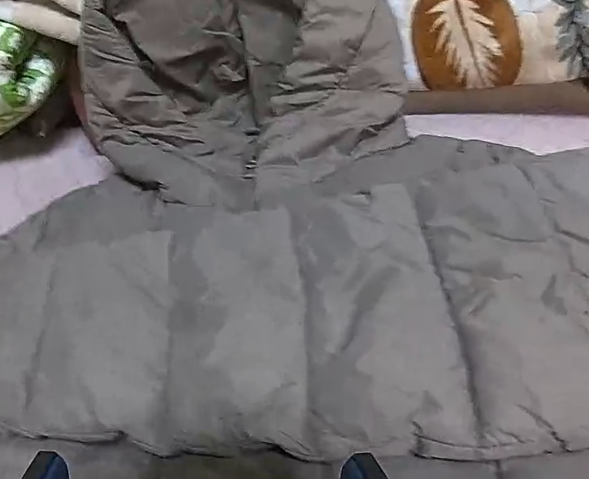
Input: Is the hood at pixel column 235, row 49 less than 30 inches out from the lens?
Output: Yep
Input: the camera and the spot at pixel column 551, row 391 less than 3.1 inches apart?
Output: Nope
